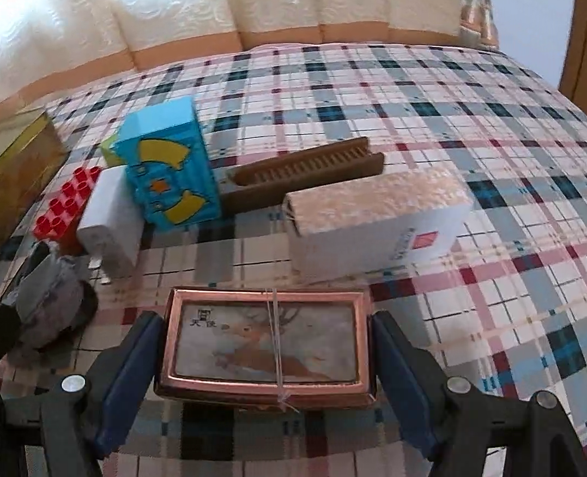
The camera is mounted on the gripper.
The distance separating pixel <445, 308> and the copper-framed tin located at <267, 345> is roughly 3.3 inches.
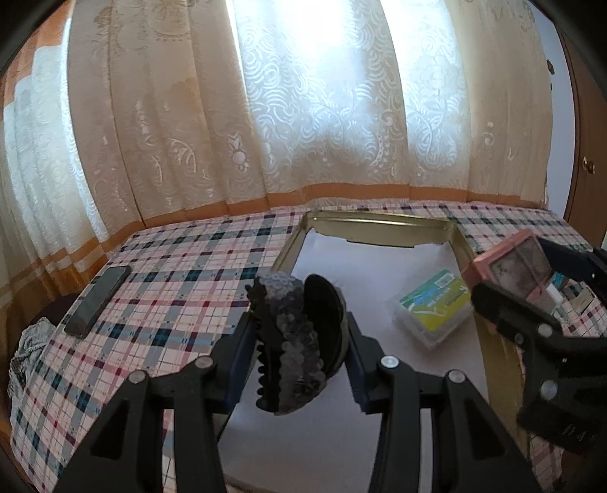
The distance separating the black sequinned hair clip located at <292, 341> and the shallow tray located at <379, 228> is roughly 9.0 inches.
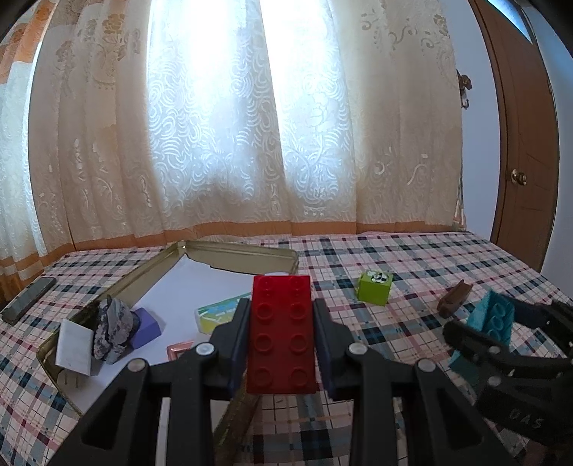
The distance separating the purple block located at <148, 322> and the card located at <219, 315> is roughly 3.2 inches.
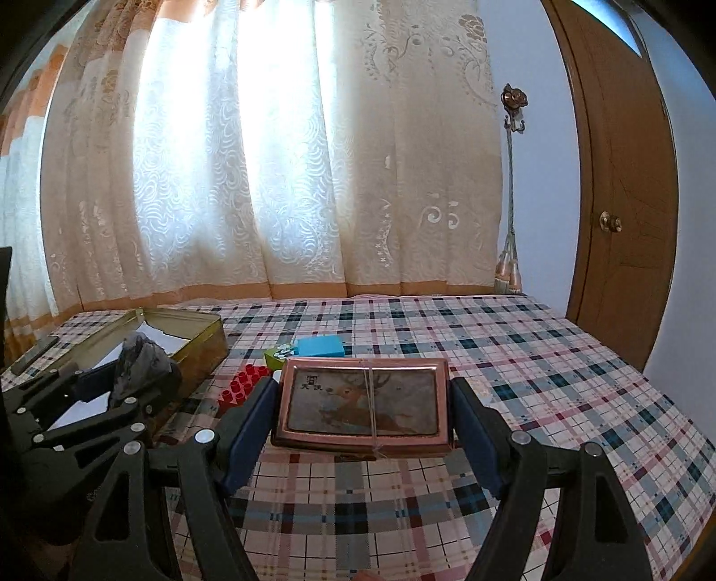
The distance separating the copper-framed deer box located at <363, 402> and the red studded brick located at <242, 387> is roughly 7.4 inches.
